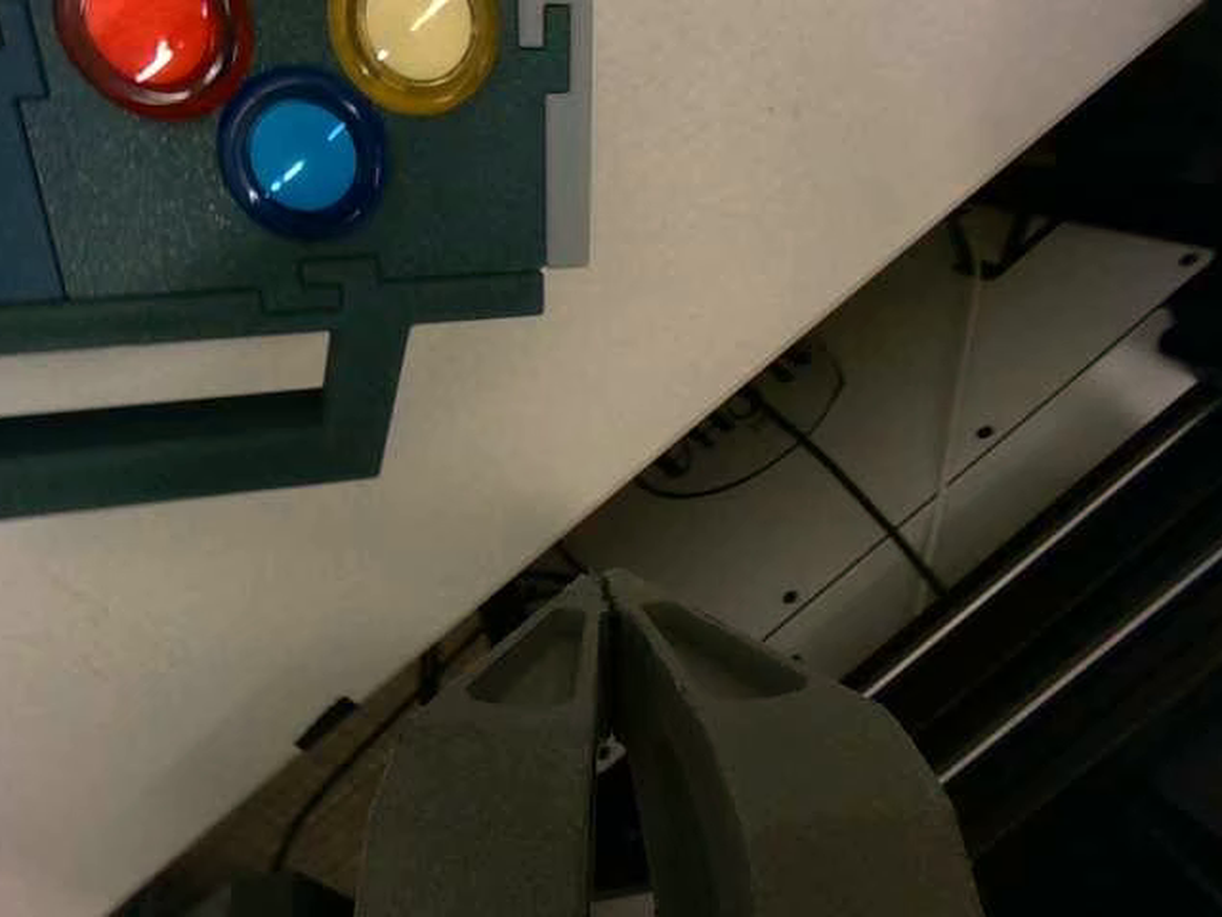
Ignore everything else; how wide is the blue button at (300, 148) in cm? The span of the blue button at (300, 148) from edge to edge is 2.0 centimeters.
